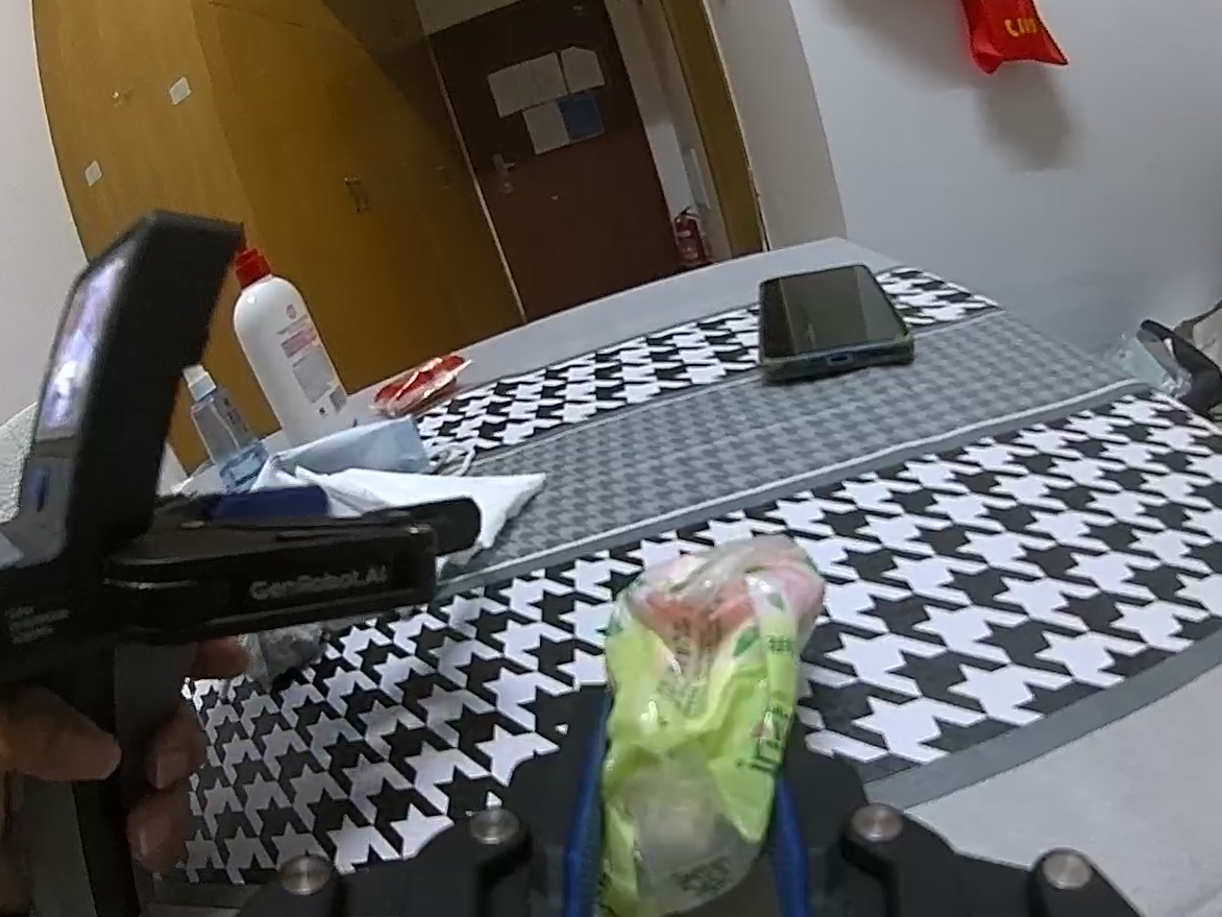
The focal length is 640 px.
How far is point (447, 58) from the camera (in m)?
2.804
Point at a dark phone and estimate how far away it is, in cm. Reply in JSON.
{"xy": [834, 320], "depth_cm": 32.5}
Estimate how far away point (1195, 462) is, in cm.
17.2
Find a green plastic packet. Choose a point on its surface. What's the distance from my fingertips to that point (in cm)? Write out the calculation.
Where the fingertips would meet: at (687, 715), depth ≈ 12.9 cm
Green plastic packet: at (707, 636), depth ≈ 11.4 cm
Ahead = object depth − fingertip depth = 11.4 − 12.9 = -1.5 cm
Right of the fingertips ≈ 0.3 cm
Down from the fingertips ≈ -1.9 cm
Total distance = √(ahead² + right² + down²) = √((-1.5)² + 0.3² + (-1.9)²) = 2.4 cm
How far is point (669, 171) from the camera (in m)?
3.378
